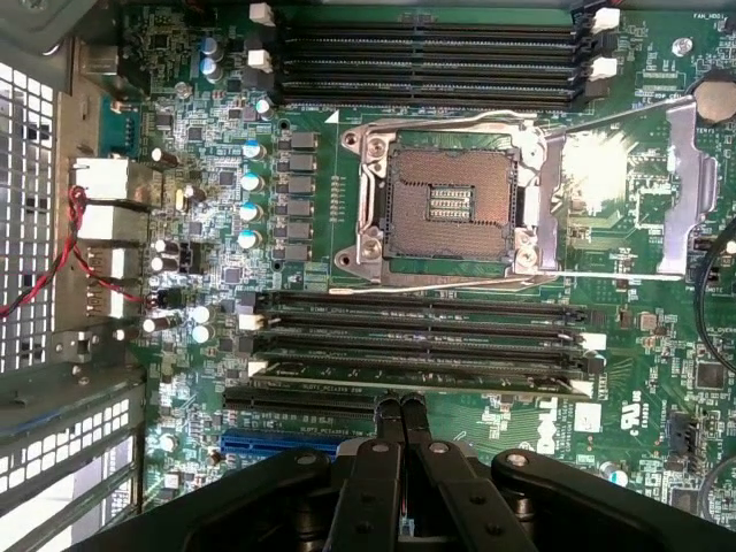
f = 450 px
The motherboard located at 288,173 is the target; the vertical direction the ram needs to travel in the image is up.
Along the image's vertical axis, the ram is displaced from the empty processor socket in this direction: down.
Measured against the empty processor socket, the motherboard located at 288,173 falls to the left in the image.
